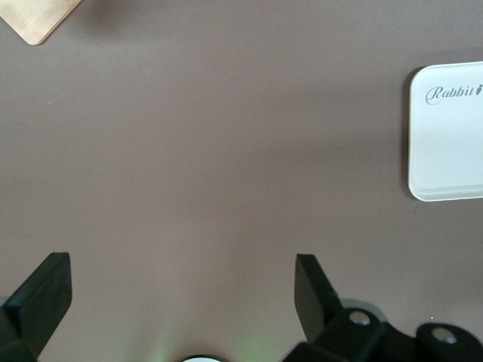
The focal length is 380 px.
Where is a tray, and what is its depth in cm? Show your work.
Pixel: (464, 102)
Endpoints: (463, 63), (463, 198)
Span in pixels = 198 - 63 = 135 px
True span ~ 21.9 cm
Distance from the camera = focal length * true span / span in pixels = 380 * 21.9 / 135 = 61.6 cm
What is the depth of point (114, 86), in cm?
60.3
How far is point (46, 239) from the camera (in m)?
0.656
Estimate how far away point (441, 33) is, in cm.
57.4
